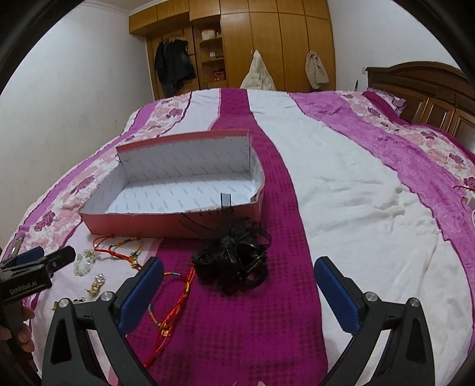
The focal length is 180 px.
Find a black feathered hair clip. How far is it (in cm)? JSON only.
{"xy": [231, 262], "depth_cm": 15.2}
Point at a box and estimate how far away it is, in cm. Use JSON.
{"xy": [169, 185], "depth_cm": 32.3}
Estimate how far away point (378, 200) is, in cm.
23.3
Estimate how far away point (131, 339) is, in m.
0.114
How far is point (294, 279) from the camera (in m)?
0.162
